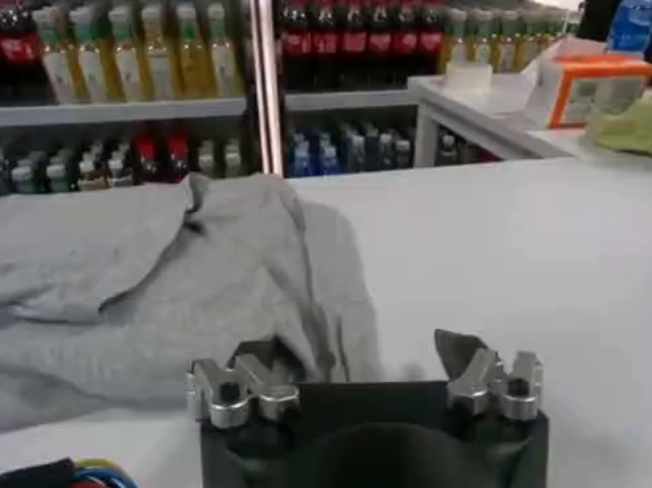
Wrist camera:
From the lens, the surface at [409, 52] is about 1165 mm away.
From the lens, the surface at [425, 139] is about 1060 mm away.
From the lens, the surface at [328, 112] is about 1361 mm away.
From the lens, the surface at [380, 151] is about 1254 mm away.
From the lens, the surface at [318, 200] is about 408 mm away.
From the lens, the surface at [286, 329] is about 241 mm away.
